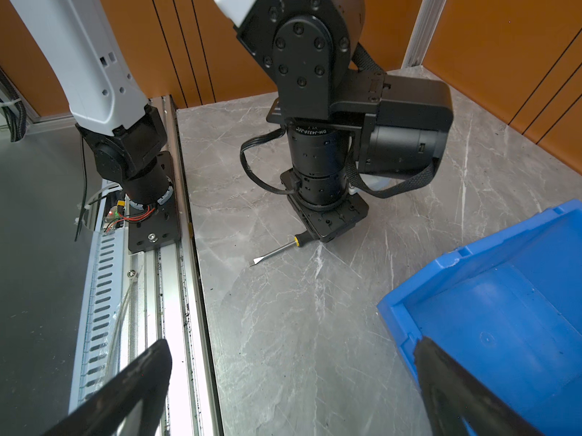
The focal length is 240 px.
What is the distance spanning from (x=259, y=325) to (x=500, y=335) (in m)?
0.290

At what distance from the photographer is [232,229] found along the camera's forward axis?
380 millimetres

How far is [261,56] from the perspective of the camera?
0.153 m

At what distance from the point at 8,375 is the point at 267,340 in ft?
0.917

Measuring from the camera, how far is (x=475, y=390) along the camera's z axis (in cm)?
6.7

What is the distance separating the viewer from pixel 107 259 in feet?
1.147

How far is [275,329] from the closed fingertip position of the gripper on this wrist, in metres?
0.219

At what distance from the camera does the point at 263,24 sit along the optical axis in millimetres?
140

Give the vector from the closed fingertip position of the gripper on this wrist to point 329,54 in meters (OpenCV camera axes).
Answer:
(0.023, -0.137, 0.044)

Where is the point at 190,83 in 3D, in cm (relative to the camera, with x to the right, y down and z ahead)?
(-25.1, -31.5, 60.5)

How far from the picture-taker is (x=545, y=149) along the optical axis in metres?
0.528

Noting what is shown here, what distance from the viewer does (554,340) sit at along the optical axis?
0.957 ft

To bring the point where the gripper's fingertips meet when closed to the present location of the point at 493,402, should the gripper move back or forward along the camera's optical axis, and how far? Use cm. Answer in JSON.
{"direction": "back", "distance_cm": 3.2}

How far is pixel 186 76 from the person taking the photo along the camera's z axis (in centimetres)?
59.1

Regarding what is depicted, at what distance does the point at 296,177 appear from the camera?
0.249 metres

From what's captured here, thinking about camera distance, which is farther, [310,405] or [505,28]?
[505,28]

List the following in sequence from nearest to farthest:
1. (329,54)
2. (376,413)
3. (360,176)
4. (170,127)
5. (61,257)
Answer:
1. (329,54)
2. (360,176)
3. (376,413)
4. (61,257)
5. (170,127)

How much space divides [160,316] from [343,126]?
0.296m

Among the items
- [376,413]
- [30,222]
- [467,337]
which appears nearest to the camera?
[376,413]

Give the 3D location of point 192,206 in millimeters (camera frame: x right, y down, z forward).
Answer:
(-162, -19, 404)

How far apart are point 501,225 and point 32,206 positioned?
0.760 metres

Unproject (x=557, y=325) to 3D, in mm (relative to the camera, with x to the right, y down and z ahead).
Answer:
(328, 124, 301)

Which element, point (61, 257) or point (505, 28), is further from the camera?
point (505, 28)

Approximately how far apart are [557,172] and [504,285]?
312 millimetres

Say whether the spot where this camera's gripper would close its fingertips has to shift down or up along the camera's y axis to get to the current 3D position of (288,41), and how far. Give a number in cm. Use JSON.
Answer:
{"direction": "up", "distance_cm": 14.4}

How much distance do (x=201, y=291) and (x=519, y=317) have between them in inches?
16.03

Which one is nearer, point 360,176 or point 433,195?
point 360,176
